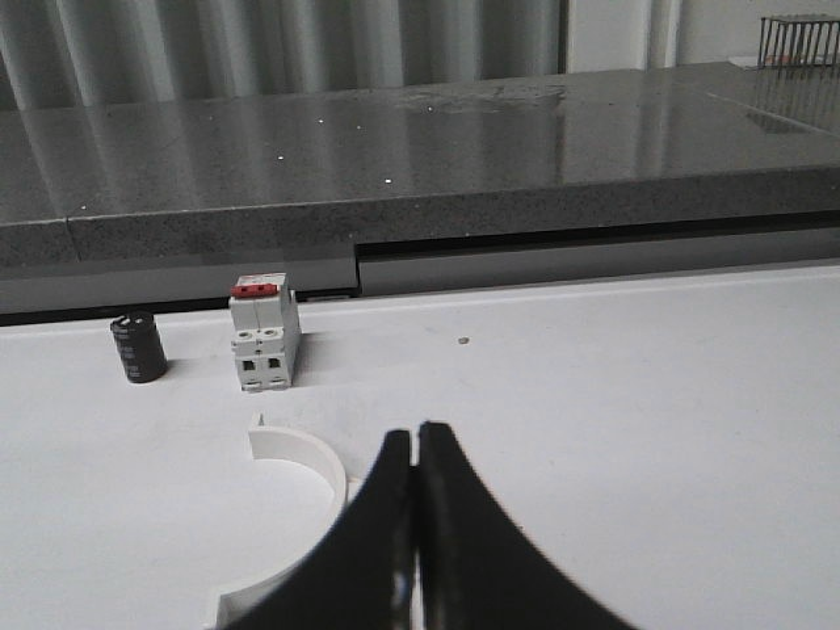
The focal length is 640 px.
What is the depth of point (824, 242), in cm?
60.1
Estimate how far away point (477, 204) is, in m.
0.55
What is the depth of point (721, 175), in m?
0.54
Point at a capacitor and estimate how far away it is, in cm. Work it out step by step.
Pixel: (135, 331)
Opposite edges: (128, 313), (151, 380)
Size in the image = √((151 − 128)² + (380 − 313)²) = 71 px
Actual size ≈ 5.3 cm
Distance from the camera = focal length × actual size ÷ size in the image = 640 × 5.3 ÷ 71 = 47.8 cm
